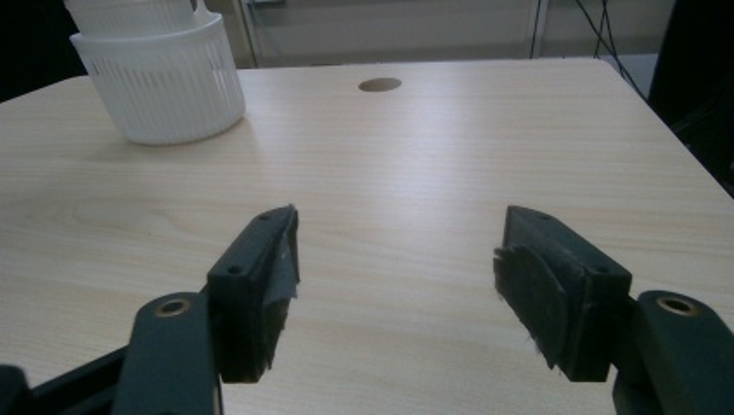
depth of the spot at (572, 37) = 55.8 inches.
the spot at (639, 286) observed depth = 6.8 inches.
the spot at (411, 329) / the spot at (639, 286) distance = 4.3 inches.
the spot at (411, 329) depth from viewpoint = 6.6 inches.
